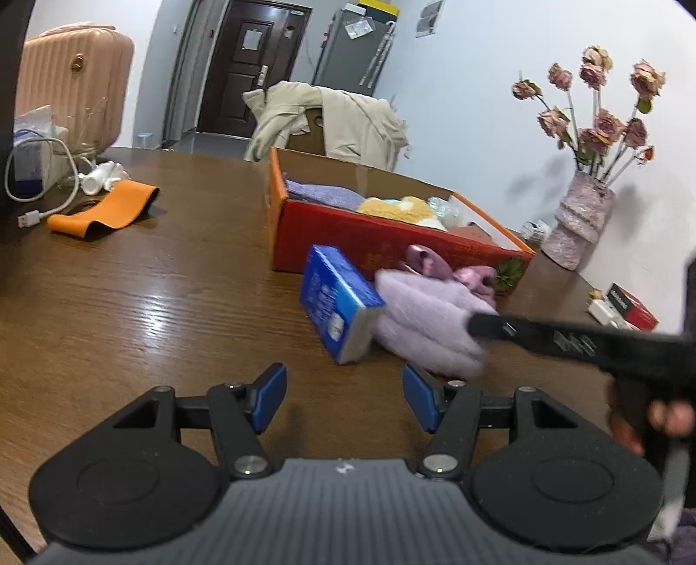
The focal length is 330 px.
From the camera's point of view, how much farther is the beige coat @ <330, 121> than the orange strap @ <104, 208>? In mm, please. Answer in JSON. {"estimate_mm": 733}
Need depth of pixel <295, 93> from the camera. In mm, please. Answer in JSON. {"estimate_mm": 954}
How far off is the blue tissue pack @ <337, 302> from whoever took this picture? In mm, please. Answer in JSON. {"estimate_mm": 214}
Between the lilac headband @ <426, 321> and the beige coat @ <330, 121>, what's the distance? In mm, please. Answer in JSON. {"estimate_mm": 997}
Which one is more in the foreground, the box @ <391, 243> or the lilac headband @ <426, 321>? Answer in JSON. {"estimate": "lilac headband"}
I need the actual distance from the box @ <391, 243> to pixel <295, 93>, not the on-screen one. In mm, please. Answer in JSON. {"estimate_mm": 938}
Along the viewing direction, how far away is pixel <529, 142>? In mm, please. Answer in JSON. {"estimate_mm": 907}
